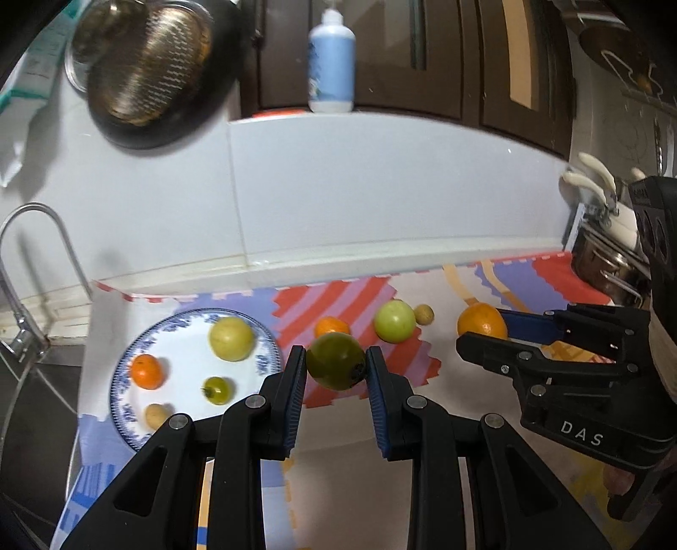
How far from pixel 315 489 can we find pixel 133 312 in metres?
0.34

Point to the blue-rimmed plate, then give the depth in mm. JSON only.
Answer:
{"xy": [123, 381], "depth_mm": 219}

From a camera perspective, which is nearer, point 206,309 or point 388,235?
point 206,309

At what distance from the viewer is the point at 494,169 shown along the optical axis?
1.122 ft

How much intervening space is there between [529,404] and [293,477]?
0.608 feet

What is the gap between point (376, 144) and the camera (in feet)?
0.98

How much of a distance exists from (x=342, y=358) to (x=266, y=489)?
0.16 meters

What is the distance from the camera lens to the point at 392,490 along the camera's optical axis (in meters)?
0.16

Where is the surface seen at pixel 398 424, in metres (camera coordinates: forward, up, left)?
(0.071, -0.042, -0.020)

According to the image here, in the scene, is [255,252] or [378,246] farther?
[378,246]

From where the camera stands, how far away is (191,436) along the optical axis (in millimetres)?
61

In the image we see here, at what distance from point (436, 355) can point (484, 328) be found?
152mm

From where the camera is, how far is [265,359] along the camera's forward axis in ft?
0.88

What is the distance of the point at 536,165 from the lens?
0.34 m

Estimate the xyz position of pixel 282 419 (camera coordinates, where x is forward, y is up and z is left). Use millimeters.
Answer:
(73, -41, 17)

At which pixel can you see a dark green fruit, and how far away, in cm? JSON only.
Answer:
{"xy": [337, 360], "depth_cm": 10.8}

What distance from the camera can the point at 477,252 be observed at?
416mm

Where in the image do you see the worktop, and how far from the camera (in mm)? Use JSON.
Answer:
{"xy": [339, 457], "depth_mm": 189}

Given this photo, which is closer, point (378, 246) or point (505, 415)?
point (505, 415)

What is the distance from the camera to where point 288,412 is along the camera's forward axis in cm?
7.7
